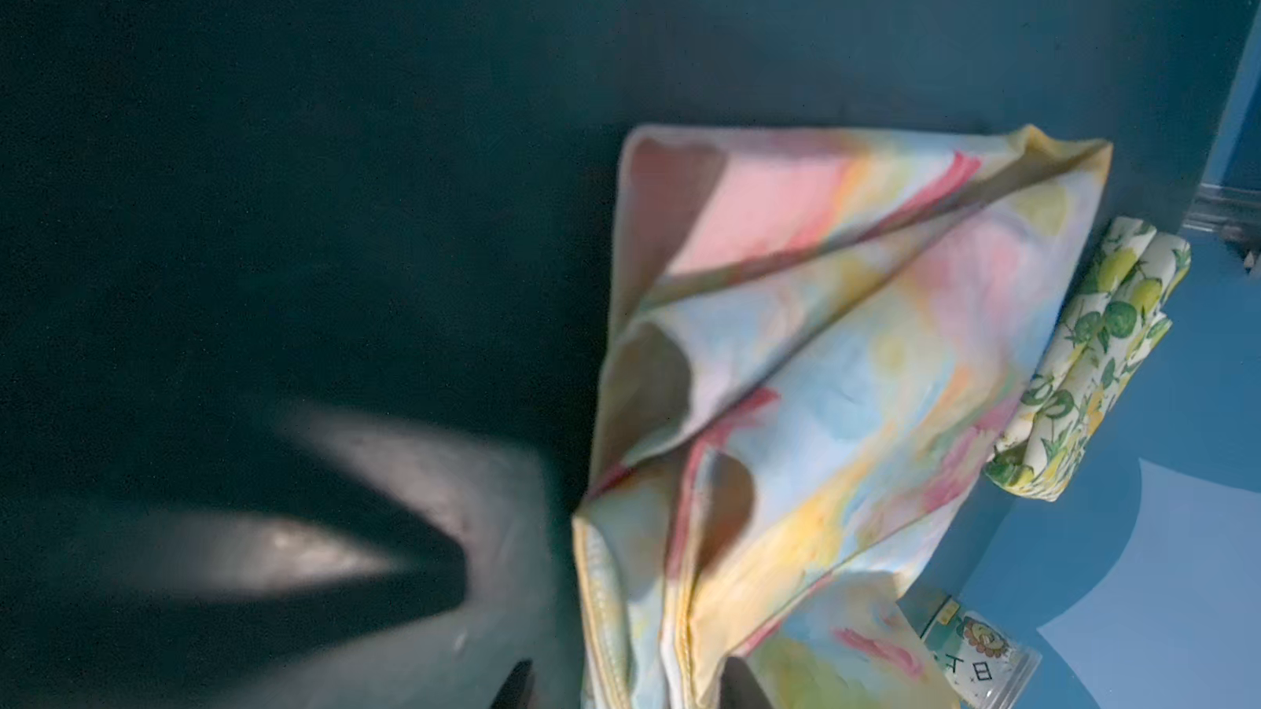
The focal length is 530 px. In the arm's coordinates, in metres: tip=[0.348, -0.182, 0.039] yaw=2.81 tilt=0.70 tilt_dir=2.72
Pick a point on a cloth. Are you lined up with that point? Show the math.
Cloth: at (841, 273)
Where the gripper would land, going straight down: (619, 659)
Offset right in the picture ≈ 0.062 m
Offset up in the picture ≈ 0.052 m
Picture right, in the arm's axes = (cos(yaw), sin(yaw)) = (cos(2.81), sin(2.81)) = (-0.946, 0.326)
Picture up, in the arm's axes = (-sin(yaw), cos(yaw)) = (-0.326, -0.946)
Move = offset right · picture right + offset up · picture up = 0.062 · (-0.946, 0.326) + 0.052 · (-0.326, -0.946) = (-0.076, -0.029) m
New position = tip + move = (0.348, -0.182) + (-0.076, -0.029) = (0.272, -0.211) m
Distance to move = √((-0.076)² + (-0.029)²) = 0.081 m
Lined up (within 0.02 m)? 0.081 ≥ 0.02, so no
